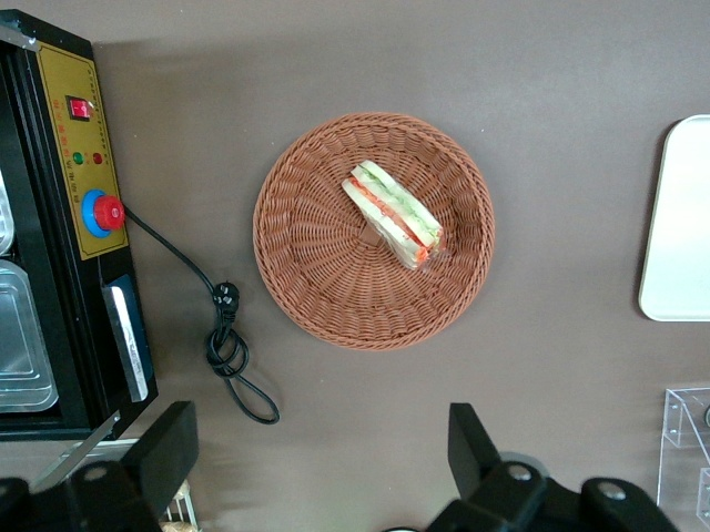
Prompt: I want the one farther from the camera, the round reddish-brown basket or the sandwich.
Response: The round reddish-brown basket.

Prompt: How wide must the gripper open to fit around the round reddish-brown basket, in cm? No need to be exact.
Response: About 29 cm.

